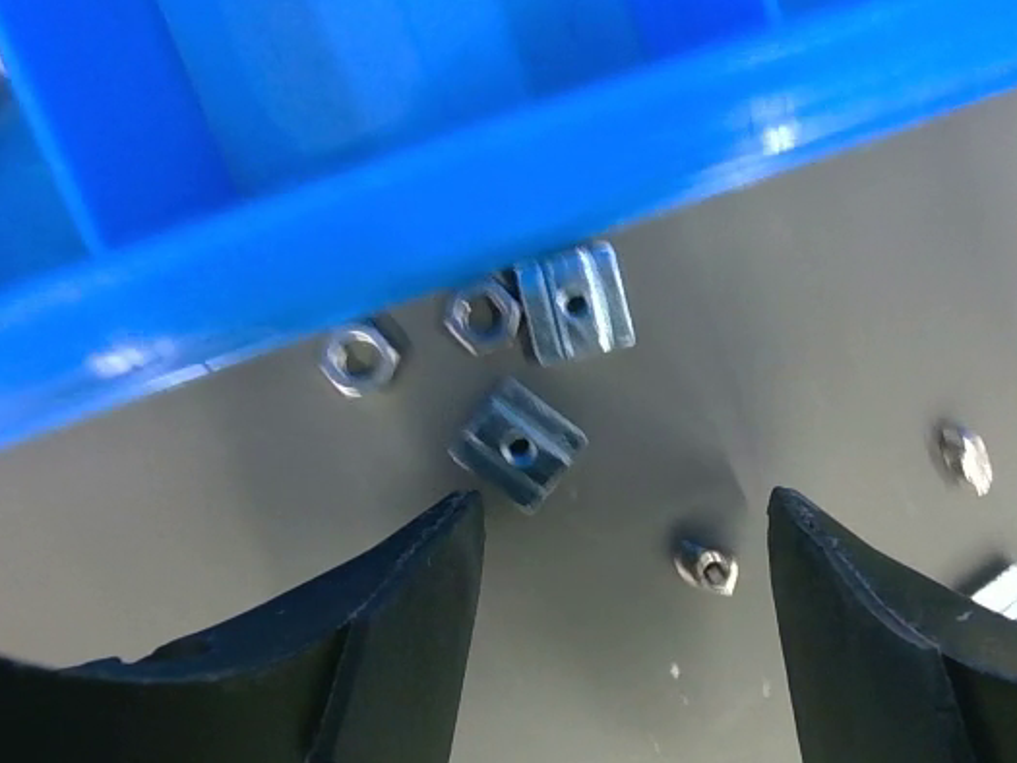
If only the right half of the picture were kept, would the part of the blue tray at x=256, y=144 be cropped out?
Yes
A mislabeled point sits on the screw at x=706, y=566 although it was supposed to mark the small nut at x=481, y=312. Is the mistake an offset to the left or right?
Right
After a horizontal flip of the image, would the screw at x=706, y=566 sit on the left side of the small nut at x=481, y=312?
Yes
